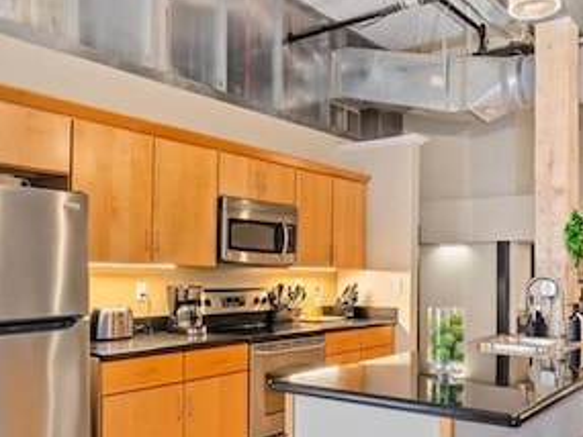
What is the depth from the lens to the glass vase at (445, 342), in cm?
232.8
